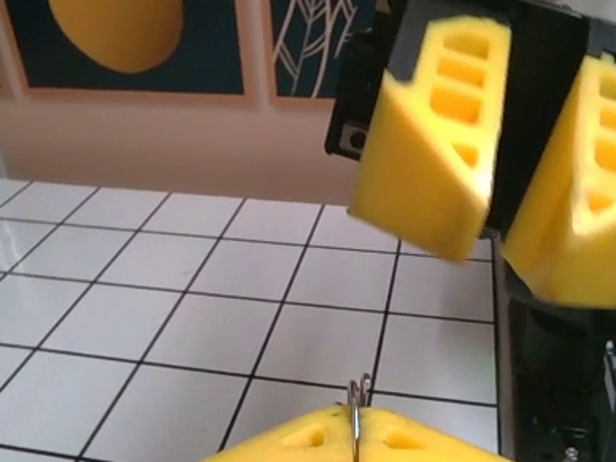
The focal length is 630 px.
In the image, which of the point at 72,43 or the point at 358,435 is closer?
the point at 358,435

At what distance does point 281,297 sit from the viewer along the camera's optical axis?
0.615 metres

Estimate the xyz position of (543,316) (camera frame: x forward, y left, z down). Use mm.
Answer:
(439, -168, 61)

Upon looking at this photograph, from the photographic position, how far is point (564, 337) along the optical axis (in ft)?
1.438

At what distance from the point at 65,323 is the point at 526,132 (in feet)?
1.720

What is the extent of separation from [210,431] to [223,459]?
1.403 ft

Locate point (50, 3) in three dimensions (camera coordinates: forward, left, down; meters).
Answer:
(0.790, 0.322, -0.284)

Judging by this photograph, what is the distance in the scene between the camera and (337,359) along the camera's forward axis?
0.537 m

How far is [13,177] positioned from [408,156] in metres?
0.938

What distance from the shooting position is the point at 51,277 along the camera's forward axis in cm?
66.4

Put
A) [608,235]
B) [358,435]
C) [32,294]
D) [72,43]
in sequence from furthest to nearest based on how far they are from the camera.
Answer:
1. [72,43]
2. [32,294]
3. [608,235]
4. [358,435]

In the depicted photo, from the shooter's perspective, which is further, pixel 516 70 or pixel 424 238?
pixel 516 70

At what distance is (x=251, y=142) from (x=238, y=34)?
0.453 feet

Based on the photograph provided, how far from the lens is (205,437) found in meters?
0.475

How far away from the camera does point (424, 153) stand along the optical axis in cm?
12.0

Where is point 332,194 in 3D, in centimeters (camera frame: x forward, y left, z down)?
(82.4, -3.3, -4.8)

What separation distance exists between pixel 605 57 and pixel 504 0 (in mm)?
31

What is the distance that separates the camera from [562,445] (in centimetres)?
43.6

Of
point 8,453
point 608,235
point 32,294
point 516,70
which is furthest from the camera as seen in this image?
point 32,294

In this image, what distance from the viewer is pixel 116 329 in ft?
1.924

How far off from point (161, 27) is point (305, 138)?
0.731 feet

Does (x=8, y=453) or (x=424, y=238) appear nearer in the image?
(x=424, y=238)

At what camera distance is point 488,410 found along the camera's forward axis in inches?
18.88
